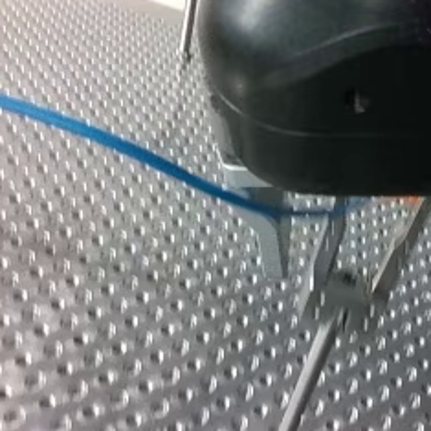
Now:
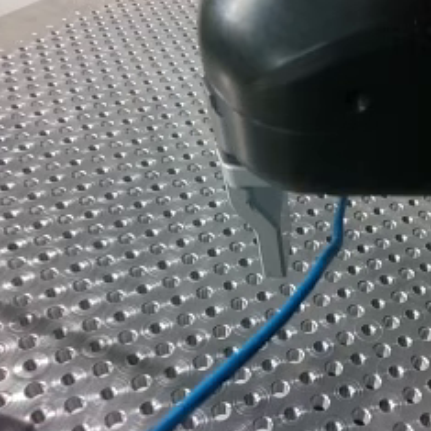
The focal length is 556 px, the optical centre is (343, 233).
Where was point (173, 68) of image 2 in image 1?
[92, 68]
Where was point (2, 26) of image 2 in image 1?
out of view
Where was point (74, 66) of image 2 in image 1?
out of view
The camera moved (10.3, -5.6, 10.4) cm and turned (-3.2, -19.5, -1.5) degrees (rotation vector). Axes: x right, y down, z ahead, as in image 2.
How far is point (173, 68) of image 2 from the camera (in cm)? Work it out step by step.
Match in image 1: (92, 68)
Lens distortion: small
Without the rotation = (92, 68) rotated by (3.2, 19.5, 1.5) degrees = (298, 45)
Disparity in x = 298 − 173 = 125 px
Pixels from centre = 298 − 343 = -45 px
Depth = (focal length × move right − pixels from centre × move ahead) / disparity = (556 × 10.3 − (-45) × 10.4) / 125 = (5726.8 − (-468)) / 125 = 6194.8 / 125 = 49.6 cm
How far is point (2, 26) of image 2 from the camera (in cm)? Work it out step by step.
Match in image 1: out of view, so can't triangulate
Estimated depth ≈ 51.2 cm
